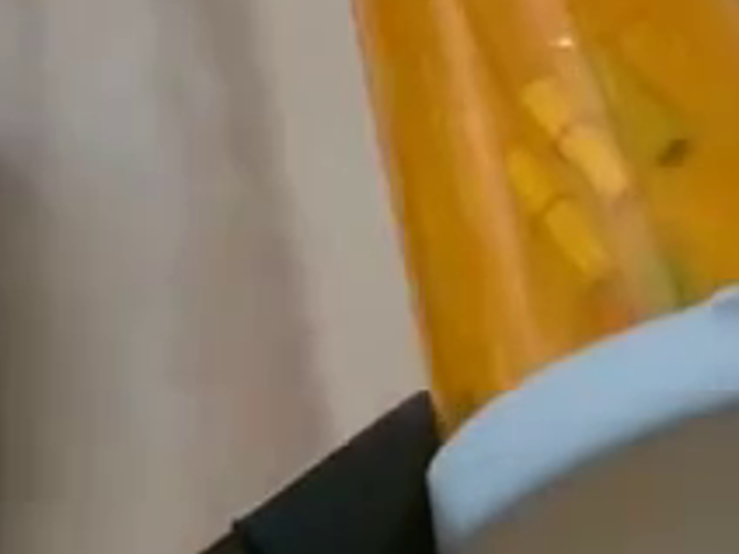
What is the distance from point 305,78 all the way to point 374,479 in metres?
0.14

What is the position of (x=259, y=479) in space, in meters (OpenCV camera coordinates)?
(-0.015, 0.030, 0.174)

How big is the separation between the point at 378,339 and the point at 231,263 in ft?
0.11

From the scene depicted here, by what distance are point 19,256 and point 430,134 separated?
140mm

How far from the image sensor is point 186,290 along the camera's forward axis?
0.650ft

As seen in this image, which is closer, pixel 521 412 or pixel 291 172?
pixel 521 412

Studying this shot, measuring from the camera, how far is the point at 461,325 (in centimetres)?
8.5

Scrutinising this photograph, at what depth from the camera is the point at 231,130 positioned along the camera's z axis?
8.39 inches

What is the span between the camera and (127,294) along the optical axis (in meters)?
0.20

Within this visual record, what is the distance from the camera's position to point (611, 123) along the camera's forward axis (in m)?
0.08

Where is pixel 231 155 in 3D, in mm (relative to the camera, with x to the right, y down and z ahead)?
(-24, -22, 210)

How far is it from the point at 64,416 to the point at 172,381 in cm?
1.9

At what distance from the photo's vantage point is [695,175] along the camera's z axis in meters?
0.08

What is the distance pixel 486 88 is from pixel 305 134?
12.0 centimetres

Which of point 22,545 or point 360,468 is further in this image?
point 22,545

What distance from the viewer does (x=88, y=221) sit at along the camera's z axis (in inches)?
8.46

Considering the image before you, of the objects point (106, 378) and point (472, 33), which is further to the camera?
point (106, 378)

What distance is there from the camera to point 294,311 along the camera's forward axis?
187mm

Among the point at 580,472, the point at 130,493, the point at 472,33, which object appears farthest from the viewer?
the point at 130,493

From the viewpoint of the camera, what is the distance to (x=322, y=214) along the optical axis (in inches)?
7.68

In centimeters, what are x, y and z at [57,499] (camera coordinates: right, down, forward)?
(-4.7, 3.4, 18.6)

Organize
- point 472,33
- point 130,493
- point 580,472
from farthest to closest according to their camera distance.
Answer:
1. point 130,493
2. point 472,33
3. point 580,472

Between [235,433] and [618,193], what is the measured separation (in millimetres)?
112
